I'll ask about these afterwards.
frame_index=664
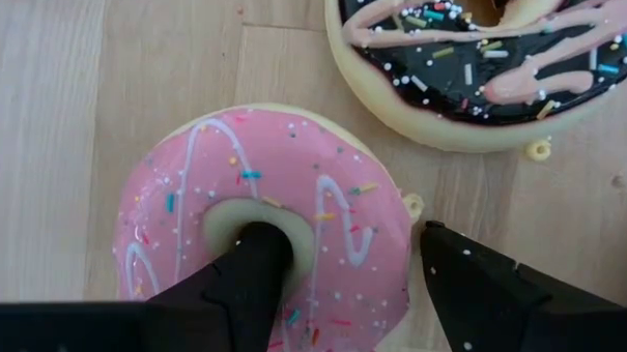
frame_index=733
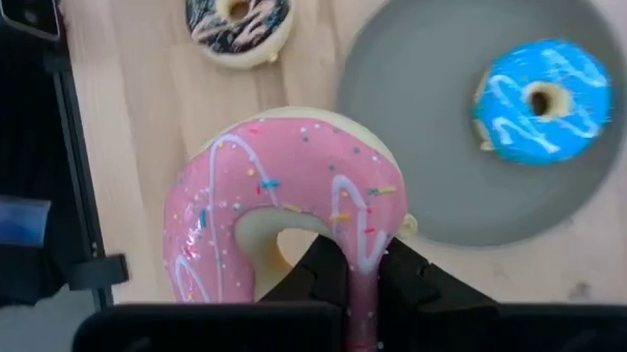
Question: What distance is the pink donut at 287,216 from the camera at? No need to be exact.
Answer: ~9 centimetres

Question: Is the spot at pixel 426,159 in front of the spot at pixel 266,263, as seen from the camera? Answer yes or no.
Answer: no

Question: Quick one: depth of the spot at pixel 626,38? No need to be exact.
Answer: ~24 centimetres

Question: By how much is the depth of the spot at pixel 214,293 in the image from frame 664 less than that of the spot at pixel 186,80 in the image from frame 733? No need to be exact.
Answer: 22 centimetres

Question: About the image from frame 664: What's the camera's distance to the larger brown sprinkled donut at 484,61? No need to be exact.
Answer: ~7 centimetres

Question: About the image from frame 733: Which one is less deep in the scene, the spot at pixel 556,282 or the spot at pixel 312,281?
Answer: the spot at pixel 312,281

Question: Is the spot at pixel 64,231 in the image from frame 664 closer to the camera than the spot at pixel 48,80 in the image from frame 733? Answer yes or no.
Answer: yes

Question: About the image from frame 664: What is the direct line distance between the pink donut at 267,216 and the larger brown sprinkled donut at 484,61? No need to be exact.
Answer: ~6 centimetres

